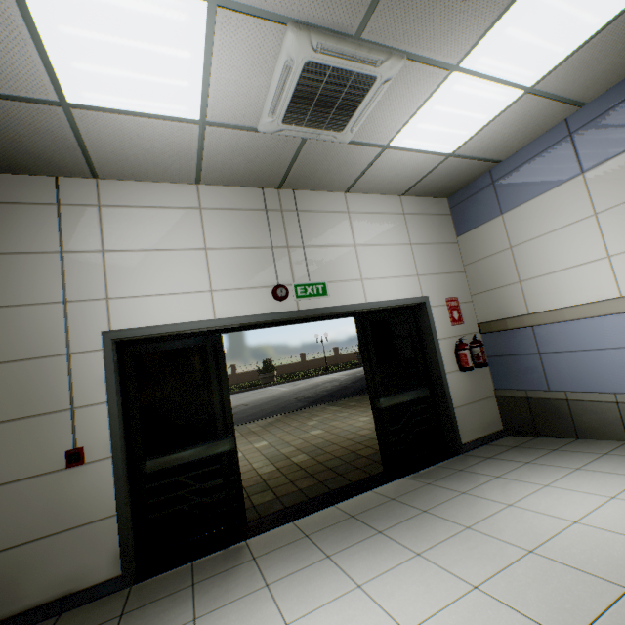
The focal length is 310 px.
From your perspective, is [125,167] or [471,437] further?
[471,437]

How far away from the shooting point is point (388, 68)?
8.21 ft

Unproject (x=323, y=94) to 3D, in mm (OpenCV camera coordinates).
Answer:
(95, -1840, 2635)

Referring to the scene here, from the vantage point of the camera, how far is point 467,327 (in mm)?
4906

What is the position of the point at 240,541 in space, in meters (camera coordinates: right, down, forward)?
(-0.72, 2.30, 3.13)

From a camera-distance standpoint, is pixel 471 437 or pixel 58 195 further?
pixel 471 437

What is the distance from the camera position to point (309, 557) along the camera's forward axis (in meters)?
2.54

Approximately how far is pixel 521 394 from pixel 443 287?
1.86m

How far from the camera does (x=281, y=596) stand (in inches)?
83.4

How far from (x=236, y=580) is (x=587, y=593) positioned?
2260mm

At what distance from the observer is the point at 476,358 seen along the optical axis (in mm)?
4676

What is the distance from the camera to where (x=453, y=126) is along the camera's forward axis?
344 cm

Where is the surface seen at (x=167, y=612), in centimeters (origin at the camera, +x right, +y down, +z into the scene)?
(-103, 214, 222)

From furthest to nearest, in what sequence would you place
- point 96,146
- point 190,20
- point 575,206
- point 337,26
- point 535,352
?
1. point 535,352
2. point 575,206
3. point 96,146
4. point 337,26
5. point 190,20

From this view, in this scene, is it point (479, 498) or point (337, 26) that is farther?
point (479, 498)

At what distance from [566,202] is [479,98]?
175cm

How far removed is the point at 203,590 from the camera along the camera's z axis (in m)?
2.41

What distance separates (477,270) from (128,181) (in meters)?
4.91

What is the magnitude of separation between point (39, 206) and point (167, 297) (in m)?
1.45

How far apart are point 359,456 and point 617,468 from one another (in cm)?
302

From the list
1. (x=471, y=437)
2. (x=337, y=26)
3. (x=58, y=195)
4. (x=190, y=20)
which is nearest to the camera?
(x=190, y=20)

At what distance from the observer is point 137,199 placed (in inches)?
134

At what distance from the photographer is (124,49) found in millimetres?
2066
